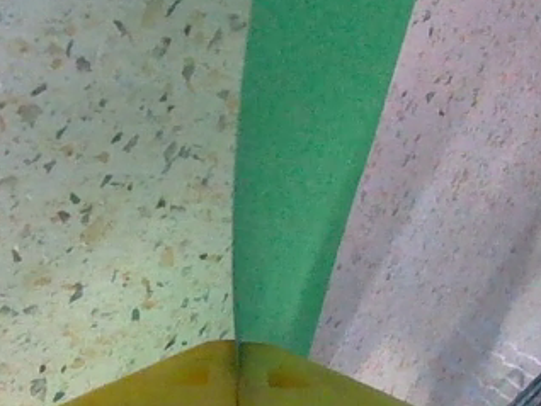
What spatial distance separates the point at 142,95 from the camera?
0.330 feet

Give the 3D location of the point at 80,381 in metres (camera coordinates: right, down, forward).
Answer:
(-0.034, 0.032, 0.120)

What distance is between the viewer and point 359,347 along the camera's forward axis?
0.719 ft

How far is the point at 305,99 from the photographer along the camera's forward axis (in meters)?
0.134

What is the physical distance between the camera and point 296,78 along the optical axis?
0.422 feet

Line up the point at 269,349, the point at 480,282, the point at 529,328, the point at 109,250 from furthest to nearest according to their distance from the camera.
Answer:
1. the point at 529,328
2. the point at 480,282
3. the point at 109,250
4. the point at 269,349

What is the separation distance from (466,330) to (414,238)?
0.119 metres

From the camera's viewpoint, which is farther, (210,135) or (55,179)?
(210,135)

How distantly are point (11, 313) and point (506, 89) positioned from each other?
6.91 inches

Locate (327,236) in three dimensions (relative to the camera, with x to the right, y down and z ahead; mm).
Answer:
(14, 8, 165)

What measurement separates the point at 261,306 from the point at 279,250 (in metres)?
0.014

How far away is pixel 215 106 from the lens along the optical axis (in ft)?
0.375

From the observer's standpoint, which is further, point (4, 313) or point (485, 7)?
point (485, 7)

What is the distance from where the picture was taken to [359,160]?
6.34 inches

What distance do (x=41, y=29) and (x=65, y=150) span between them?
1.9 cm

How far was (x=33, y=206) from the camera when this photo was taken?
0.309 feet

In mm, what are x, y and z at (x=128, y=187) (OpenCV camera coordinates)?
(-23, -3, 107)

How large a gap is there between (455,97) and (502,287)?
167 millimetres

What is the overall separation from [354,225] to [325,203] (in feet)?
0.077

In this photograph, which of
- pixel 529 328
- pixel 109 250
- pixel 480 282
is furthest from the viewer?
pixel 529 328

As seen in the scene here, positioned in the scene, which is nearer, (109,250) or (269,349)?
(269,349)

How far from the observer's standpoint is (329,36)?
0.429 ft

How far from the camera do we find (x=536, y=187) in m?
0.300
